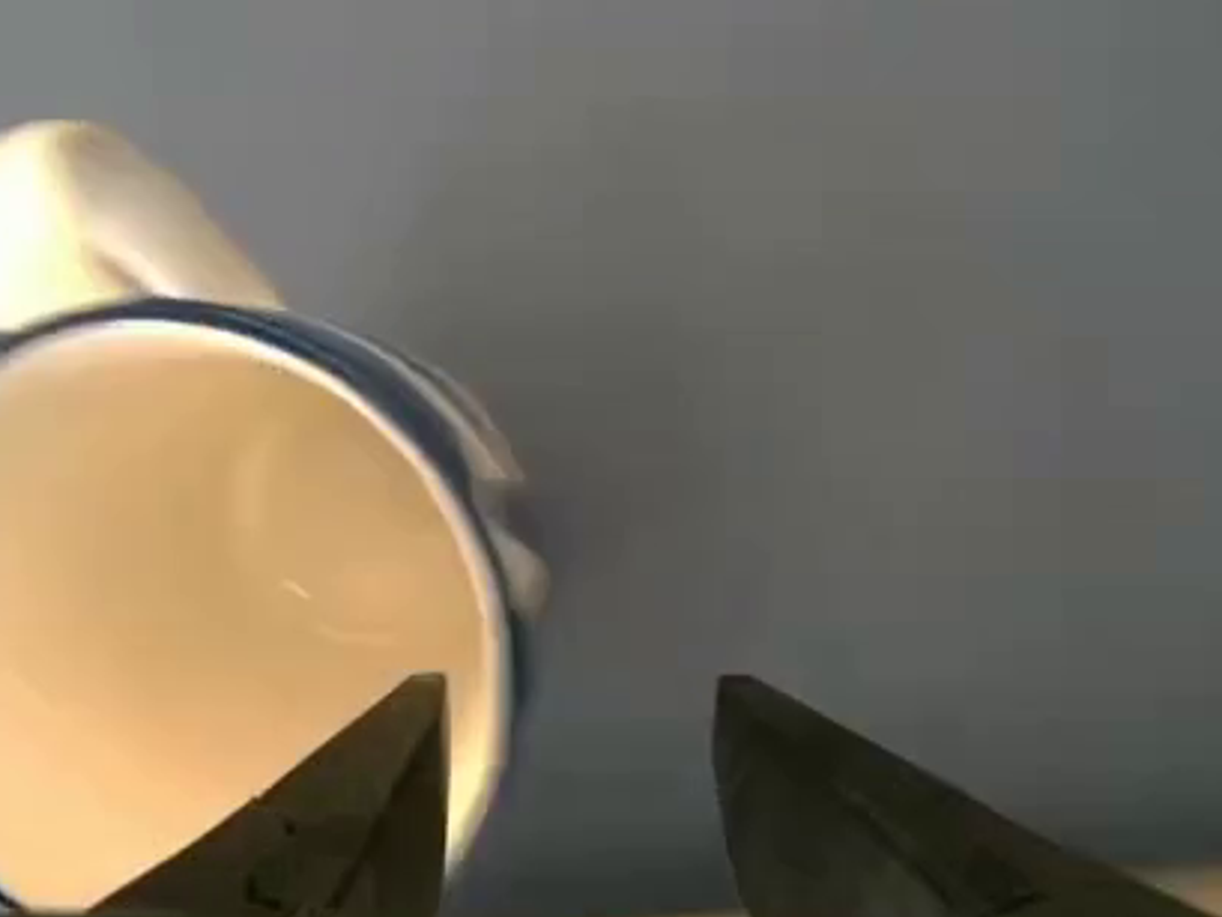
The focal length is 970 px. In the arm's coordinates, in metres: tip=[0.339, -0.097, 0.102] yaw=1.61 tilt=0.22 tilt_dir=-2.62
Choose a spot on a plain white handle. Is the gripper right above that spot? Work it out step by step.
Plain white handle: at (73, 228)
Going straight down, the gripper lands at: (594, 557)
Gap right in the picture ≈ -0.073 m
Gap up in the picture ≈ 0.059 m
Picture right, in the arm's axes = (cos(yaw), sin(yaw)) = (cos(1.61), sin(1.61)) = (-0.039, 0.999)
Picture up, in the arm's axes = (-sin(yaw), cos(yaw)) = (-0.999, -0.039)
Move = gap right × picture right + gap up × picture up = -0.073 × (-0.039, 0.999) + 0.059 × (-0.999, -0.039) = (-0.056, -0.075) m
Target = tip + move = (0.339, -0.097) + (-0.056, -0.075) = (0.283, -0.172) m
Length of the move = √((-0.056)² + (-0.075)²) = 0.094 m
Lined up (within 0.02 m)? 0.094 ≥ 0.02, so no
